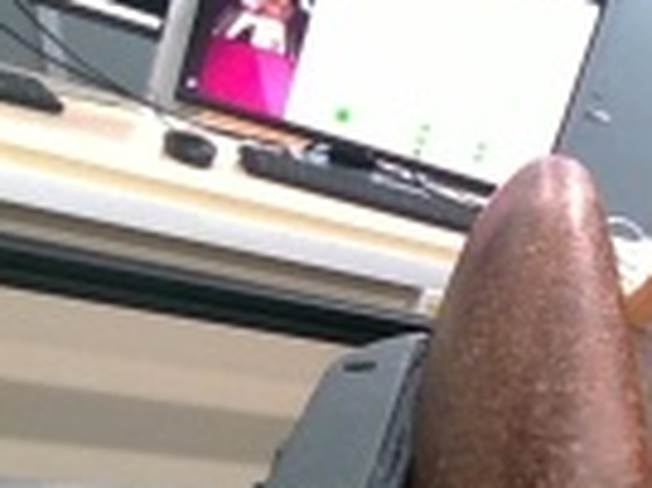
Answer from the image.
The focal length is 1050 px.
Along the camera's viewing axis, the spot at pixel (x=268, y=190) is 142 centimeters out.
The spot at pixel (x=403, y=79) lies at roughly 169 centimeters from the camera.
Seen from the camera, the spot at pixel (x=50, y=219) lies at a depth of 122 centimeters.
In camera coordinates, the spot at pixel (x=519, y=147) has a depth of 175 centimeters.
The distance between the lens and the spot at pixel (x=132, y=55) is 172 centimeters.
